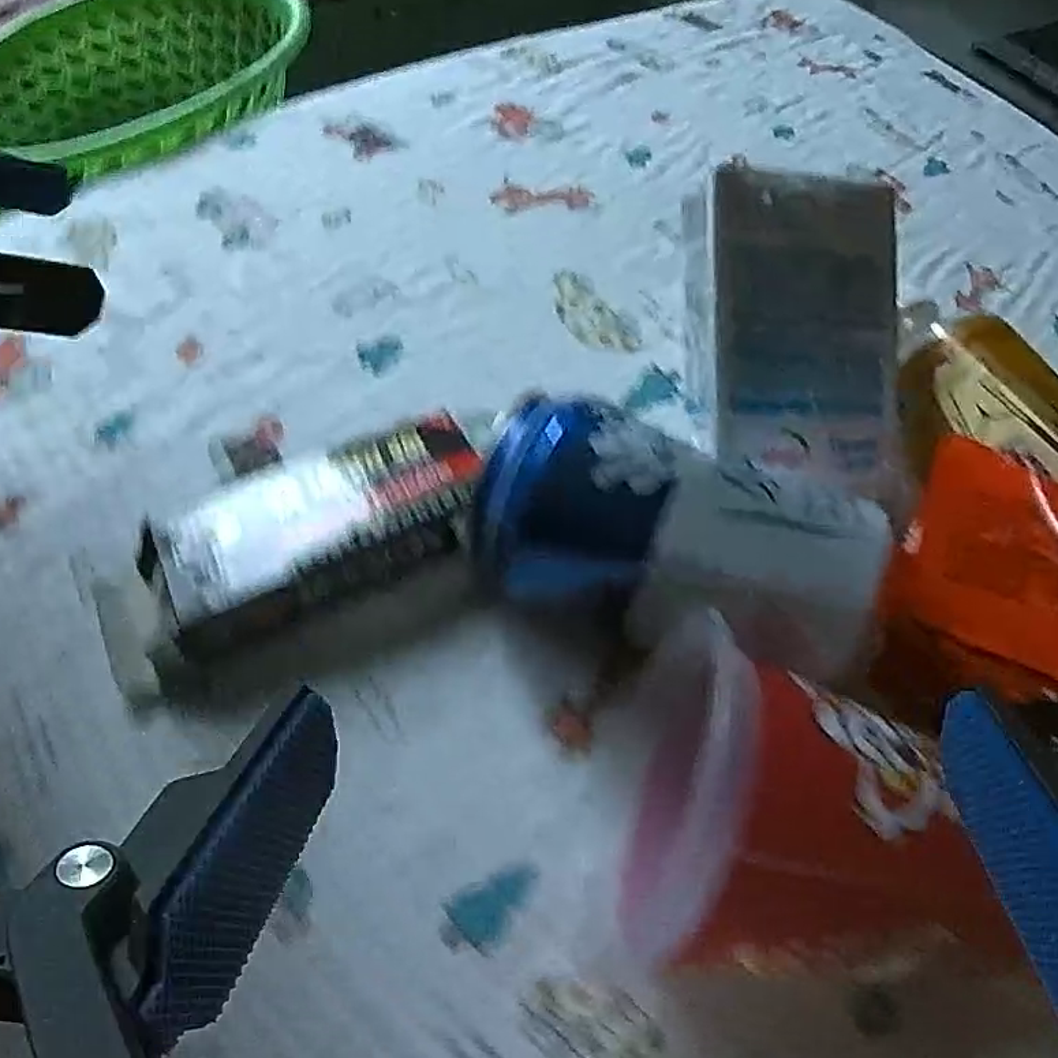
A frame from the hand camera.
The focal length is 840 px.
(1) Grasp planning: width of the blue can at pixel (601, 513)?
Solution: 5 cm
(2) Tell me how far it is between the red cup at pixel (797, 827) and the blue can at pixel (601, 513).
Solution: 9 cm
(3) Is the red cup at pixel (797, 827) or the blue can at pixel (601, 513) the nearer one?
Solution: the red cup
(4) how long the blue can at pixel (601, 513) is?
Solution: 11 cm
